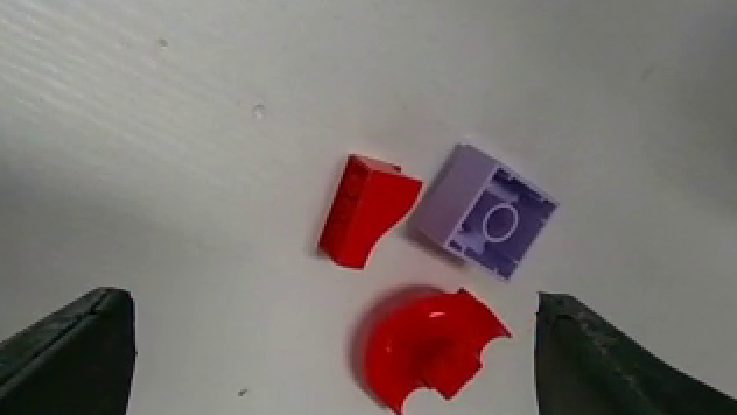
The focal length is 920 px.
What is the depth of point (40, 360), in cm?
10.9
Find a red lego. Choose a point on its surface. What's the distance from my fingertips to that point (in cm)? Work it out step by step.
Where the fingertips would meet: pixel (329, 312), depth: about 14.9 cm
Red lego: pixel (376, 194), depth: about 27.6 cm
Ahead = object depth - fingertip depth = 27.6 - 14.9 = 12.7 cm
Right of the fingertips: about 1.0 cm
Down from the fingertips: about -2.1 cm
Straight-line distance = sqrt(ahead^2 + right^2 + down^2) = sqrt(12.7^2 + 1.0^2 + (-2.1)^2) = 12.9 cm
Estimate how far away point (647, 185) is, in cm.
34.3
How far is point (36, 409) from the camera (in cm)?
10.7
